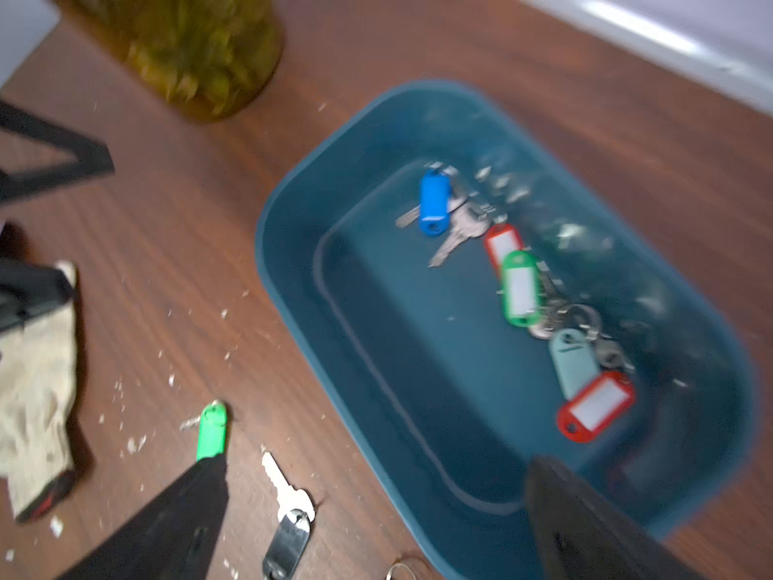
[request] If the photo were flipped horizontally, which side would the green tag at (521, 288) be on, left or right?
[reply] Left
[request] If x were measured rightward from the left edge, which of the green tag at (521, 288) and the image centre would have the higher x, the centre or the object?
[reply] The object
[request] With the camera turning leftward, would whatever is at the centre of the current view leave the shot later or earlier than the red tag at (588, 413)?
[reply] Later
